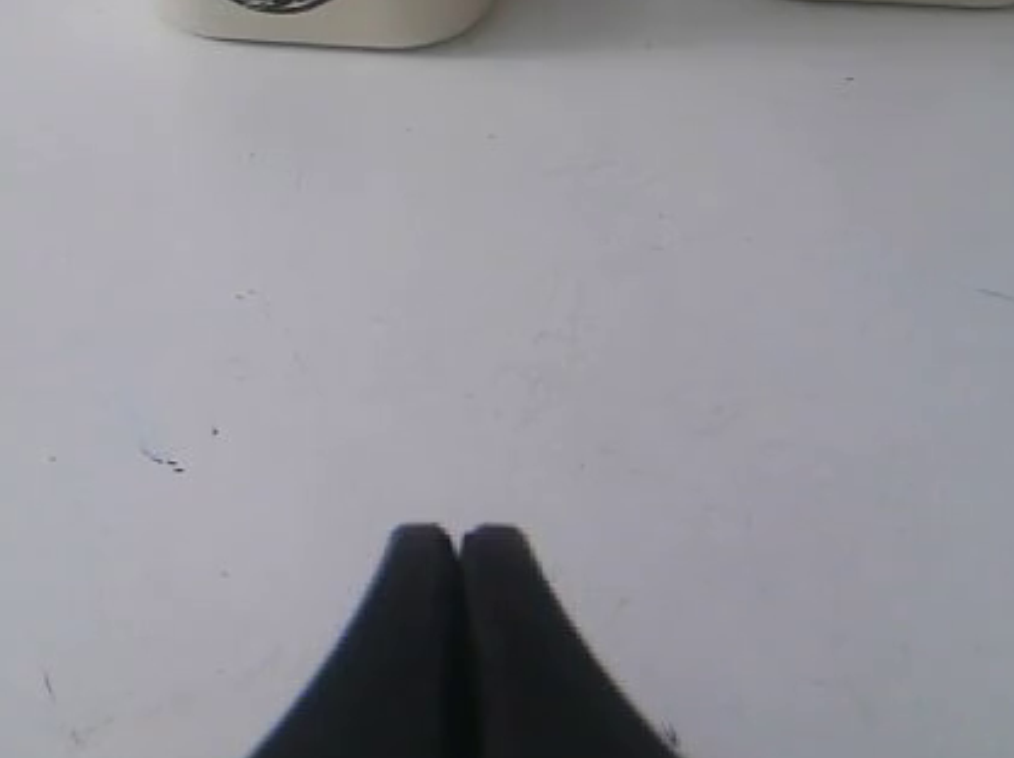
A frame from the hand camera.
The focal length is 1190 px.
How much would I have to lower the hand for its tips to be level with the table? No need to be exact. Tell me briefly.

The tool tip's height over the table is 15 cm.

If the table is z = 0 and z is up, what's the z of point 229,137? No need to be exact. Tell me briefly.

Relative to the table, the height of point 229,137 is 0 cm.

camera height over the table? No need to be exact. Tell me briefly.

The camera is 25 cm above the table.

